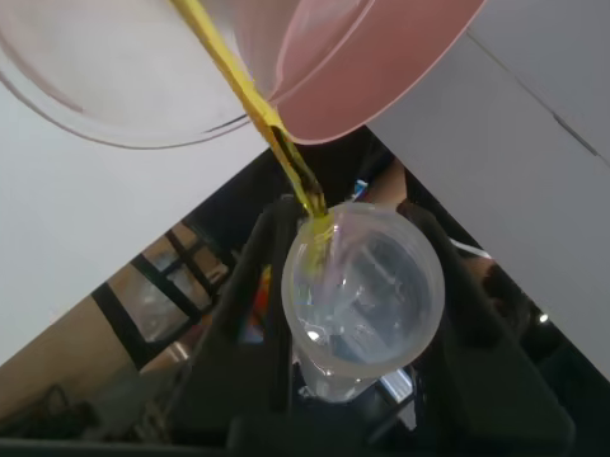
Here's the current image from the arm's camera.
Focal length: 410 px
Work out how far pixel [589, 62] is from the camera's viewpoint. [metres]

0.285

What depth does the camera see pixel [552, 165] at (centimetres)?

39.4

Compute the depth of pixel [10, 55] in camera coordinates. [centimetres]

15.8

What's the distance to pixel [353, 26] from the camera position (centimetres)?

23.6

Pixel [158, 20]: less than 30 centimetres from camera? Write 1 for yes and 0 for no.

1

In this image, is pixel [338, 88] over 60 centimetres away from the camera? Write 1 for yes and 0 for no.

0

